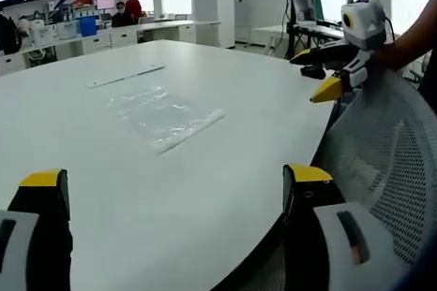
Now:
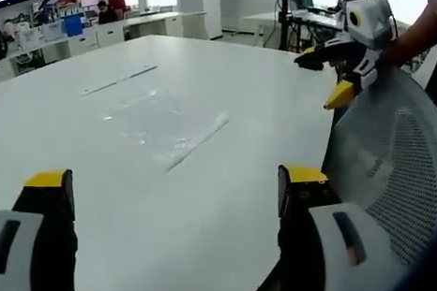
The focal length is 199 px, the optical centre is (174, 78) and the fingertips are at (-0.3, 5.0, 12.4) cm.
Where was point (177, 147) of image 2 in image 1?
[171, 135]
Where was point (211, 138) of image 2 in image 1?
[206, 129]
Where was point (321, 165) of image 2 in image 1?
[312, 160]
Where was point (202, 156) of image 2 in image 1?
[196, 145]
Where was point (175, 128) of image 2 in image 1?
[174, 120]
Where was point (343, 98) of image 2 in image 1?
[331, 92]
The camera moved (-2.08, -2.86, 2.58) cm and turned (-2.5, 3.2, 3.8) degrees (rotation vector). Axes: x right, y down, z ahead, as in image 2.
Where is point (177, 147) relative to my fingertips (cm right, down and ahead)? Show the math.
Match in image 1: (171, 135)
Lens distortion: small
Corrected for the turn = (171, 135) rotated by (2.5, -3.2, -3.8) degrees = (163, 126)
Shift in y = 126 - 147 = -21 px
Pixels from centre = 126 - 78 = 48 px
Depth = (focal length * move down - pixels from centre * move ahead) / shift = (199 * (-2.86) - 48 * 2.58) / (-21) = (-569.14 - 123.84) / (-21) = -692.98 / (-21) = 33.0 cm
Right of the camera ~ 0.6 cm
Down from the camera ~ 12.0 cm
From the fingertips = (right, down, depth) - fingertips = (0.6, 12.0, 33.0) - (-0.3, 5.0, 12.4) = (0.9, 7.0, 20.6) cm
Between the fingers? no
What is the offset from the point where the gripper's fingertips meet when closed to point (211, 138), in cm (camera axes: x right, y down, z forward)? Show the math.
Match in image 1: (206, 129)
Lens distortion: small
Corrected for the turn = (206, 129) rotated by (2.5, -3.2, -3.8) degrees = (197, 118)
Shift in y = 118 - 138 = -20 px
Pixels from centre = 118 - 78 = 40 px
Depth = (focal length * move down - pixels from centre * move ahead) / shift = (199 * (-2.86) - 40 * 2.58) / (-20) = (-569.14 - 103.2) / (-20) = -672.34 / (-20) = 33.6 cm
Right of the camera ~ 6.6 cm
Down from the camera ~ 10.6 cm
From the fingertips = (right, down, depth) - fingertips = (6.6, 10.6, 33.6) - (-0.3, 5.0, 12.4) = (6.9, 5.6, 21.2) cm
Between the fingers? no
